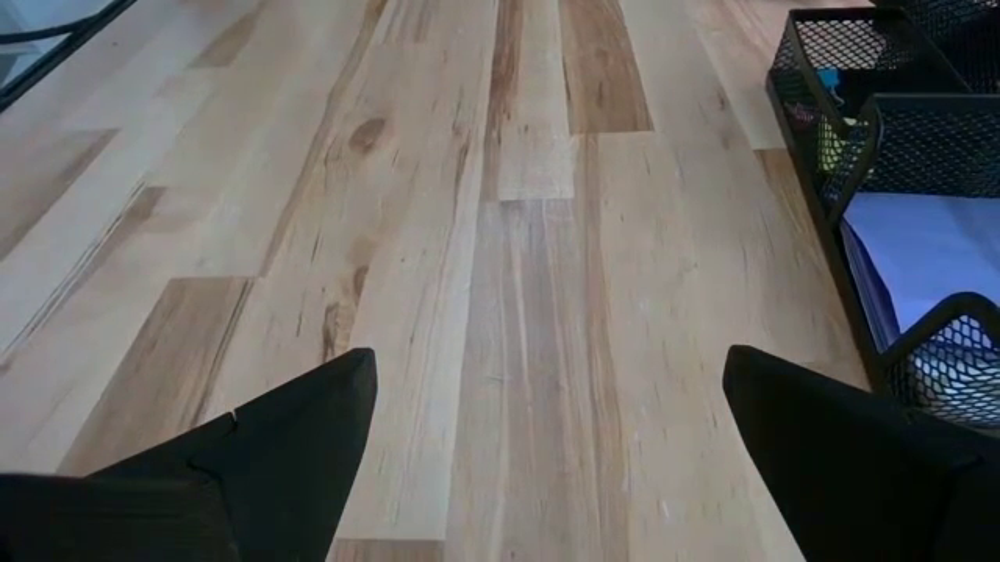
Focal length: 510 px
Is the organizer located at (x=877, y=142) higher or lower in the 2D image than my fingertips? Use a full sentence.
In the 2D image, the organizer located at (x=877, y=142) appears higher than the fingertips.
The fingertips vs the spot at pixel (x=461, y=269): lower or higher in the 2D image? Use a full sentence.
The fingertips are lower in the 2D image.
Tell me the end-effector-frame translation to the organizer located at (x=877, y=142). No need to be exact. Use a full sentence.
Measured from the fingertips in the gripper's frame, the organizer located at (x=877, y=142) lies 12 cm right, 4 cm up and 8 cm forward.
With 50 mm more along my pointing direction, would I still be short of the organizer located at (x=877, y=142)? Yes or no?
Yes.
